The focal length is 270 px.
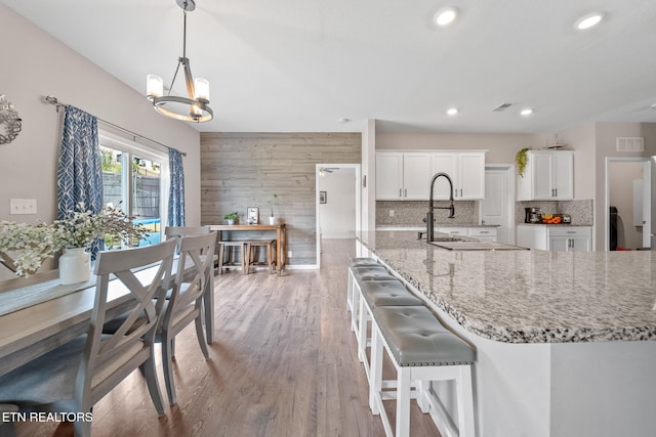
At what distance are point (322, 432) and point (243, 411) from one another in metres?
0.47

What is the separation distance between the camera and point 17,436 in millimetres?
1354

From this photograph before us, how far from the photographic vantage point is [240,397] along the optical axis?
1.68m

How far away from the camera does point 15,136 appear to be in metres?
2.04

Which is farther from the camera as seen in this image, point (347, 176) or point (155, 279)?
point (347, 176)

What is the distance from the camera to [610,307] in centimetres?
62

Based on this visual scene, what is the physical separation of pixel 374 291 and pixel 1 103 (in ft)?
9.47

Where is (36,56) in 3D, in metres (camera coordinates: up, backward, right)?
(1.31, -2.22, -2.36)

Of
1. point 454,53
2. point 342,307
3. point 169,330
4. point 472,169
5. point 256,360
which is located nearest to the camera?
point 169,330

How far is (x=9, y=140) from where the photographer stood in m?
2.00

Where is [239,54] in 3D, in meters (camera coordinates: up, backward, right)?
(1.53, -2.56, -0.83)

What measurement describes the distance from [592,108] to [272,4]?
4532 millimetres

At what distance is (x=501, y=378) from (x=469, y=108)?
393 centimetres

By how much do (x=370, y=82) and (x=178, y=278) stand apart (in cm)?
276

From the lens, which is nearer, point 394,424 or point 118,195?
point 394,424

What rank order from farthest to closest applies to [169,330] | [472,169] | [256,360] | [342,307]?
[472,169] → [342,307] → [256,360] → [169,330]

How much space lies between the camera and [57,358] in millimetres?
1216

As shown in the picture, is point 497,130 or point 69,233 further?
point 497,130

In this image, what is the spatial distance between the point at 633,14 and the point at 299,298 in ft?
13.0

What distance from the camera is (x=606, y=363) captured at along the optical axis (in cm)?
66

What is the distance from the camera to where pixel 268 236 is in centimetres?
527

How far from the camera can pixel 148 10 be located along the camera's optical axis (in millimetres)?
2016

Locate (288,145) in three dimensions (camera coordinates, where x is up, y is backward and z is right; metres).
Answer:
(1.38, -5.22, -0.75)
